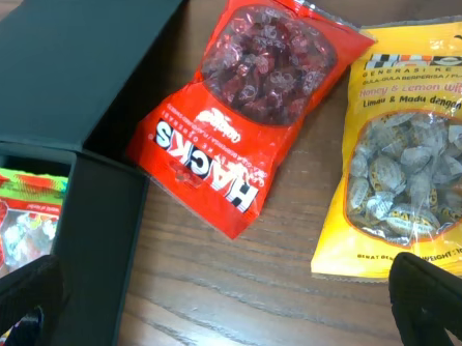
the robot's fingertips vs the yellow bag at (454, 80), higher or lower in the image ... Lower
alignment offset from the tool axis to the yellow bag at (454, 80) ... Right 0.129 meters / up 0.033 meters
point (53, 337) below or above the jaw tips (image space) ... Below
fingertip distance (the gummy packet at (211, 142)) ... 0.137 meters
